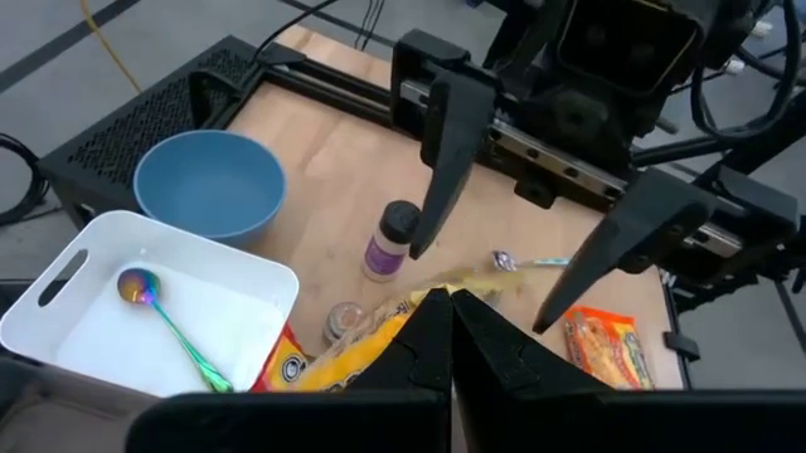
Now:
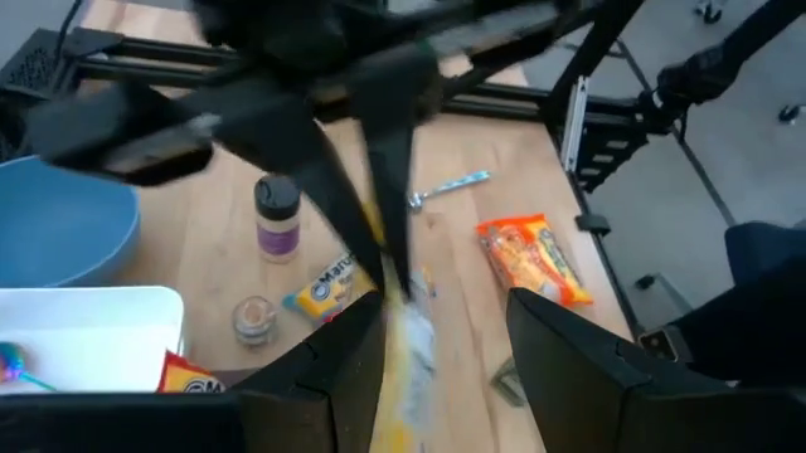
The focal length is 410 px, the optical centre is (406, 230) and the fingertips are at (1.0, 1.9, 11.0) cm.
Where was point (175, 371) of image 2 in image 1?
[285, 343]
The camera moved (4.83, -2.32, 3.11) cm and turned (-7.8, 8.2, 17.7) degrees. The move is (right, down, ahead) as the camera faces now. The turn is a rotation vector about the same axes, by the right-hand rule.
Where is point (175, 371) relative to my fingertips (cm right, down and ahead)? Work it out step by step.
Same point in image 1: (285, 343)
Lens distortion: small
Without the rotation = (285, 343) rotated by (7.8, -8.2, -17.7) degrees = (257, 330)
Disparity in x = 257 - 175 = 82 px
Pixels from centre = 257 - 406 = -149 px
Depth = (focal length × move right - pixels from centre × move ahead) / disparity = (410 × 4.83 - (-149) × 3.11) / 82 = (1980.3 - (-463.39)) / 82 = 2443.69 / 82 = 29.8 cm
Right of the camera ≈ -17.0 cm
Down from the camera ≈ 10.4 cm
Offset = (right, down, depth) - fingertips = (-17.0, 10.4, 29.8) - (1.0, 1.9, 11.0) = (-18.0, 8.5, 18.8) cm
Would the fingertips close on that exact spot? no
